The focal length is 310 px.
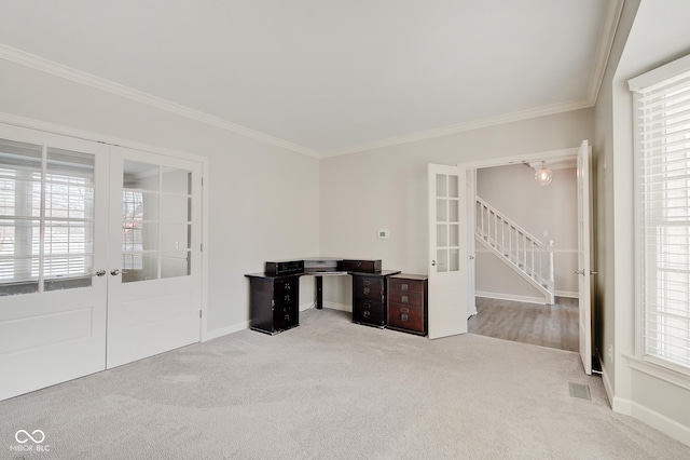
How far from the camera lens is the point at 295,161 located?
16.6 feet

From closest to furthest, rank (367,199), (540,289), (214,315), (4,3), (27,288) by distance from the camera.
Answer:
(4,3) → (27,288) → (214,315) → (367,199) → (540,289)

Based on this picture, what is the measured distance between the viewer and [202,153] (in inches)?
147

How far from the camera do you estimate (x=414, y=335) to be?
3930 millimetres

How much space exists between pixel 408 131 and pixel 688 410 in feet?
12.0

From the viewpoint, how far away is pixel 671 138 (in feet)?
6.63

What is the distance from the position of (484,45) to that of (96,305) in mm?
3950

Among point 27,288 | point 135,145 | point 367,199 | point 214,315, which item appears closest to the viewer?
point 27,288

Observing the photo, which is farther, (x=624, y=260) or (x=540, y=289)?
(x=540, y=289)

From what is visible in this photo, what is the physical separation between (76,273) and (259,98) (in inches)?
92.9

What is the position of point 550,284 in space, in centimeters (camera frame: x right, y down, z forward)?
(382, 101, 585)

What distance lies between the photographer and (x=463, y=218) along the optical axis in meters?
4.04

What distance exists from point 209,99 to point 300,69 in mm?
1187

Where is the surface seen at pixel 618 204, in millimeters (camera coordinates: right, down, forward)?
(1924, -178, 2215)

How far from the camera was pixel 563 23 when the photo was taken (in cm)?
211

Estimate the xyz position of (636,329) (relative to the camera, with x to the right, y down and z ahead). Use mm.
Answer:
(1977, 676, 2133)

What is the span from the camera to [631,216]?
2.18 m

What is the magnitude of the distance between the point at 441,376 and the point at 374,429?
1.02 m

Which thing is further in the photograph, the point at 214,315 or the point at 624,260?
the point at 214,315

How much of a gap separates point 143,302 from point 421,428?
284 cm

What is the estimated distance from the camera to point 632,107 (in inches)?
85.1

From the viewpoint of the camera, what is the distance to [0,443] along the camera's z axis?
6.23 feet

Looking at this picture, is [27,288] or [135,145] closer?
[27,288]
